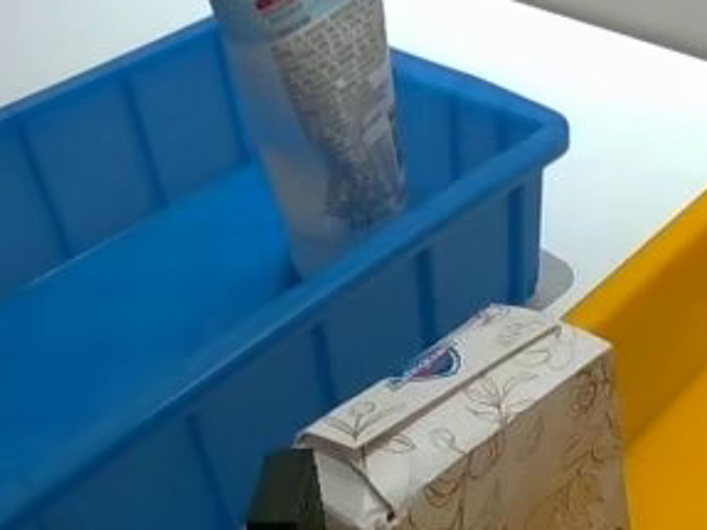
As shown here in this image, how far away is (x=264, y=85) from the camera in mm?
294

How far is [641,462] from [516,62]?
0.26 meters

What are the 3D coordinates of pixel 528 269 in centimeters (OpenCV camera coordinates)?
(6.4, 0.2, 35.0)

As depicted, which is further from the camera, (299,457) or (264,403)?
(264,403)

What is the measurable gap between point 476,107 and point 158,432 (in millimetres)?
161

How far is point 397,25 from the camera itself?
1.749ft

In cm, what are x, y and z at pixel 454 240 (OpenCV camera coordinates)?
(3.3, -0.8, 31.1)

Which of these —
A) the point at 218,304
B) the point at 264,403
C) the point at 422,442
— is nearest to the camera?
the point at 422,442

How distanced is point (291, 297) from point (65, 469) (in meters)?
0.07

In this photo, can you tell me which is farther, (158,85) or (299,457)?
(158,85)

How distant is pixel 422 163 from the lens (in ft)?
1.21

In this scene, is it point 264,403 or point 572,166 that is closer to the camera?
point 264,403

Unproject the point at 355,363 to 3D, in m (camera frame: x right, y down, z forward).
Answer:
(0.001, 0.031, 0.300)

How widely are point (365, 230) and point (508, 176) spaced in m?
0.06

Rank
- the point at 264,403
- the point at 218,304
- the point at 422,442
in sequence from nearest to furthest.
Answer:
the point at 422,442 → the point at 264,403 → the point at 218,304

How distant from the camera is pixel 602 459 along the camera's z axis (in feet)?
0.60

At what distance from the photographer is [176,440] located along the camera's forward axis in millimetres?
256

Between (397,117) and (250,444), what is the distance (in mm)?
145

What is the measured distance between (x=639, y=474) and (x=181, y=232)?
221mm

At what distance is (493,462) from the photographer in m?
0.16

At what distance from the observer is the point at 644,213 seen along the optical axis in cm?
38.8

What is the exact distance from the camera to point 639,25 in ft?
1.60

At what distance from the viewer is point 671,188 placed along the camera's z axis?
398 millimetres
